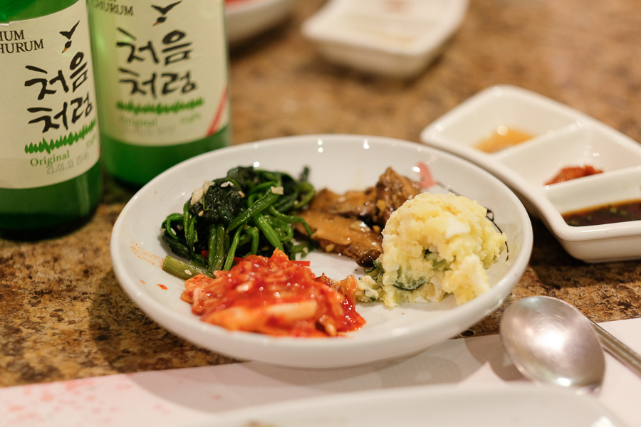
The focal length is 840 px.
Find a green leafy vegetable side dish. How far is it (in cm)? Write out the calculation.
Position in the image: (236, 220)
Edge pixels: (165, 257), (313, 188)
Span in the image = √((313 − 165)² + (257 − 188)²) = 163 px
Actual span ≈ 7.2 cm
Depth = focal length × actual span ÷ span in the image = 840 × 7.2 ÷ 163 = 37.1 cm
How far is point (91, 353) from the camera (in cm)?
32.0
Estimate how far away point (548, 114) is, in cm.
46.6
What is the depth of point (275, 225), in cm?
37.6
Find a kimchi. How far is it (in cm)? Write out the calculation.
Position in the image: (274, 299)
Edge pixels: (184, 290), (354, 306)
Span in the image = √((354 − 184)² + (306 − 290)²) = 171 px
Actual span ≈ 6.4 cm
Depth = focal length × actual span ÷ span in the image = 840 × 6.4 ÷ 171 = 31.4 cm
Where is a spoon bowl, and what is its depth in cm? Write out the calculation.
Position in the image: (553, 344)
Edge pixels: (506, 309), (602, 380)
Span in the image = √((602 − 506)² + (380 − 309)²) = 119 px
Actual span ≈ 4.5 cm
Depth = focal length × actual span ÷ span in the image = 840 × 4.5 ÷ 119 = 31.8 cm
